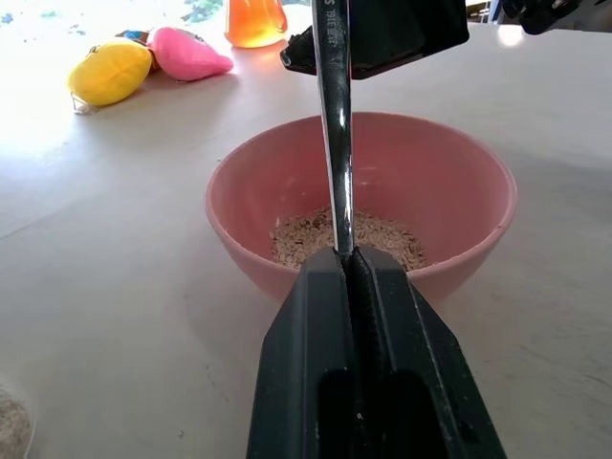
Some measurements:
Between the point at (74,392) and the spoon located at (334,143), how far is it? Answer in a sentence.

A string stretched from the spoon located at (334,143) to the point at (74,392) would measure 0.164 meters.

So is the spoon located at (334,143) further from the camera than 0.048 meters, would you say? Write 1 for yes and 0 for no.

1

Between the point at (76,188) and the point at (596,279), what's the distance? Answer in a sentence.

Measured point to point, the point at (76,188) and the point at (596,279) are 0.361 meters apart.

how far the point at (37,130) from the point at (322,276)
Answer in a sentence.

The 3D distance between the point at (37,130) and the point at (322,276) comes to 0.486 meters.

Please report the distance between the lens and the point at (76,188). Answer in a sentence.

The camera sees the point at (76,188) at a depth of 0.304 meters.

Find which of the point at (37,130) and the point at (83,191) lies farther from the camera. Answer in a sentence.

Given the point at (37,130) and the point at (83,191), the farther one from the lens is the point at (37,130).

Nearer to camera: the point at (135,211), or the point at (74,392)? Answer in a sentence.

From the camera's viewpoint, the closer of the point at (135,211) and the point at (74,392) is the point at (74,392).

